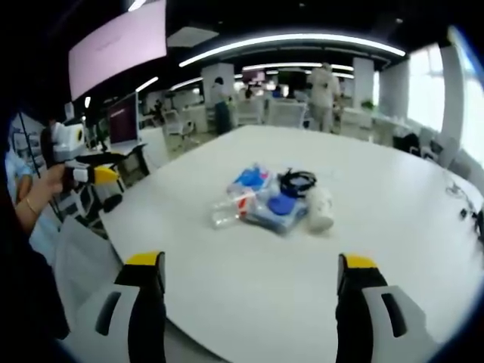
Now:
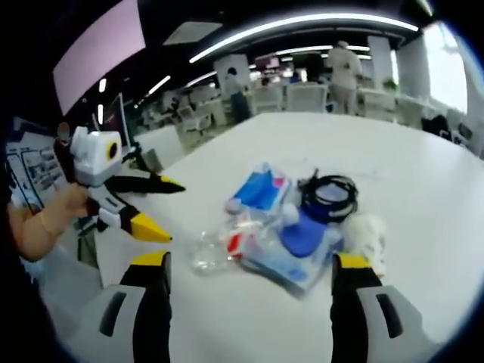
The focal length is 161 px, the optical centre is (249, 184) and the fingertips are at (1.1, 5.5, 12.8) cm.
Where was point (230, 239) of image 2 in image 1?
[241, 200]
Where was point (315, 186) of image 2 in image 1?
[289, 178]
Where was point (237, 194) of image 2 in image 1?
[236, 181]
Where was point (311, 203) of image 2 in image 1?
[287, 187]
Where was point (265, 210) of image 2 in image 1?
[256, 191]
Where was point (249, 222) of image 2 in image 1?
[251, 193]
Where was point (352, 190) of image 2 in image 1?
[313, 181]
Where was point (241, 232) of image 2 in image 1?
[247, 196]
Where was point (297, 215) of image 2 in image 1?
[279, 190]
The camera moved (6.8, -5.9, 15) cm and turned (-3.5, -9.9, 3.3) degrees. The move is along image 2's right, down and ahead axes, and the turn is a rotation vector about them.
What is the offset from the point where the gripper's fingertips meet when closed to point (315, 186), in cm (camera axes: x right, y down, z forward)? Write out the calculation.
In image 1: (289, 178)
Lens distortion: small
With the camera's turn undone = (289, 178) rotated by (3.5, 9.9, -3.3) degrees = (320, 164)
Parallax in y = 164 − 186 = -22 px
Pixels from centre = 164 − 184 = -20 px
Depth = (focal length × move down − pixels from centre × move ahead) ÷ parallax = (161 × (-5.9) − (-20) × 15) ÷ (-22) = (-949.9 − (-300)) ÷ (-22) = -649.9 ÷ (-22) = 29.5 cm
Right of the camera ≈ 12.9 cm
Down from the camera ≈ 0.4 cm
From the fingertips = (right, down, depth) − fingertips = (12.9, 0.4, 29.5) − (1.1, 5.5, 12.8) = (11.8, -5.1, 16.7) cm
Would the fingertips close on that exact spot? no
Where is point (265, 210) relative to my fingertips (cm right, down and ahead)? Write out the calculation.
In image 1: (256, 191)
Lens distortion: small
With the camera's turn undone = (256, 191) rotated by (3.5, 9.9, -3.3) degrees = (284, 180)
Parallax in y = 180 − 210 = -30 px
Pixels from centre = 180 − 184 = -4 px
Depth = (focal length × move down − pixels from centre × move ahead) ÷ parallax = (161 × (-5.9) − (-4) × 15) ÷ (-30) = (-949.9 − (-60)) ÷ (-30) = -889.9 ÷ (-30) = 29.7 cm
Right of the camera = (x − centre x) × depth ÷ focal length = (265 − 249) × 29.7 ÷ 161 = 3.0 cm
Down from the camera = (y − centre y) × depth ÷ focal length = (210 − 184) × 29.7 ÷ 161 = 4.8 cm
From the fingertips = (right, down, depth) − fingertips = (3.0, 4.8, 29.7) − (1.1, 5.5, 12.8) = (1.9, -0.7, 16.9) cm
Would the fingertips close on that exact spot? no
